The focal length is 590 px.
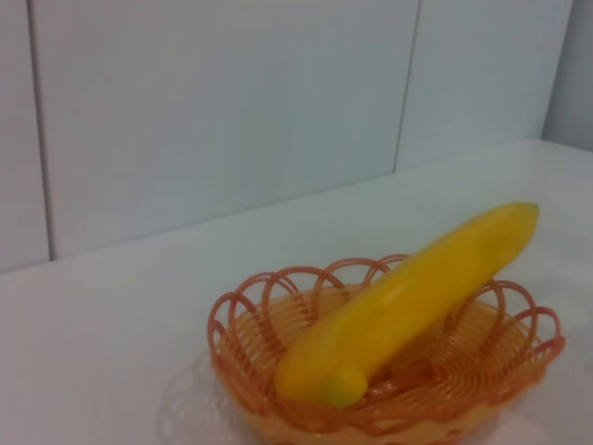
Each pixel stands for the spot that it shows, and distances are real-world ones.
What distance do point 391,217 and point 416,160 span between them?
7.05 inches

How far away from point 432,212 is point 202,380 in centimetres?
32.9

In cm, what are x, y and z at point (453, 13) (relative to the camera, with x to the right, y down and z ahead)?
(17.0, -22.7, 64.9)

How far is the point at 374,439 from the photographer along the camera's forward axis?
216 millimetres

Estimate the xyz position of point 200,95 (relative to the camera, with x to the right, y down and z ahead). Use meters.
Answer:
(-0.073, -0.096, 0.448)

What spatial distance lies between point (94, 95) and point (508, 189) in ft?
1.475

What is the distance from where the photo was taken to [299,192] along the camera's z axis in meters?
0.571

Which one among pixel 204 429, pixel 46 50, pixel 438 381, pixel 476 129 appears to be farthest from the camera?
pixel 476 129

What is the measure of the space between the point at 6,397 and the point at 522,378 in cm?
23.4

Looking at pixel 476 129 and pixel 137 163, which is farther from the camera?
pixel 476 129

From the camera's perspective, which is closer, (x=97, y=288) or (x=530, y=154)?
(x=97, y=288)

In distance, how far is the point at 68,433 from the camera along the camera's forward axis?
261mm

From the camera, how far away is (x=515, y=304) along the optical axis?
1.335 ft

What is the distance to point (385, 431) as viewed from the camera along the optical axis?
214mm

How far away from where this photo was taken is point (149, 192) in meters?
0.446

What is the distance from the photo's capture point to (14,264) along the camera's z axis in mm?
391

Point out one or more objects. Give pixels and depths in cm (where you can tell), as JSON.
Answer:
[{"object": "banana", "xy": [414, 285]}, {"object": "basket", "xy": [249, 333], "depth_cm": 29.1}]

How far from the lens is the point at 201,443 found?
261 mm
